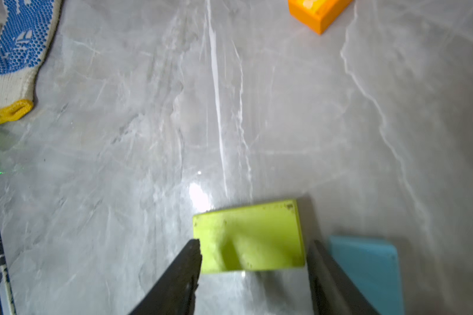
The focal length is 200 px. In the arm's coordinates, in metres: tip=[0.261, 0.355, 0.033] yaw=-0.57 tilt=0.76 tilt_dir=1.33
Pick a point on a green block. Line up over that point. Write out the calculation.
Green block: pixel (248, 237)
Going straight down, the gripper lands at: (260, 246)
Error right in the image ≈ -0.006 m
Error up in the image ≈ 0.004 m
Image right, in the arm's axes = (cos(yaw), sin(yaw)) = (cos(-0.57), sin(-0.57)) = (0.842, -0.540)
Image up, in the arm's axes = (-sin(yaw), cos(yaw)) = (0.540, 0.842)
Move = error right × image right + error up × image up = -0.006 × (0.842, -0.540) + 0.004 × (0.540, 0.842) = (-0.003, 0.007) m
New position = tip + move = (0.261, 0.355) + (-0.003, 0.007) = (0.258, 0.362) m
Length of the move = √((-0.003)² + 0.007²) = 0.008 m
Lined up to begin with (within 0.02 m)? 0.008 < 0.02, so yes
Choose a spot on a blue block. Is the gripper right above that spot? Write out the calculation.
Blue block: pixel (367, 265)
Going straight down, the gripper lands at: (260, 246)
Error right in the image ≈ 0.051 m
Error up in the image ≈ -0.003 m
Image right, in the arm's axes = (cos(yaw), sin(yaw)) = (cos(-0.57), sin(-0.57)) = (0.842, -0.540)
Image up, in the arm's axes = (-sin(yaw), cos(yaw)) = (0.540, 0.842)
Move = error right × image right + error up × image up = 0.051 × (0.842, -0.540) + (-0.003) × (0.540, 0.842) = (0.041, -0.030) m
New position = tip + move = (0.261, 0.355) + (0.041, -0.030) = (0.302, 0.325) m
Length of the move = √(0.041² + (-0.030)²) = 0.051 m
Lined up (within 0.02 m)? 0.051 ≥ 0.02, so no
